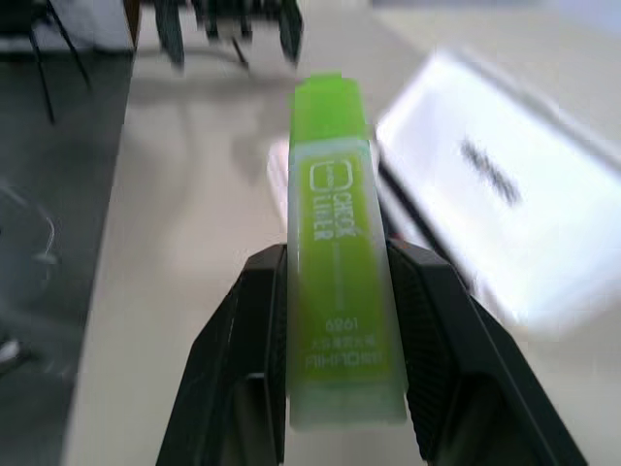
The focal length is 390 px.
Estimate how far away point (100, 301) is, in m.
0.211
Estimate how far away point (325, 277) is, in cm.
8.5
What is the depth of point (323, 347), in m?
0.078
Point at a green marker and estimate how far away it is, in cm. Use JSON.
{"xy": [345, 371], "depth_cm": 7.5}
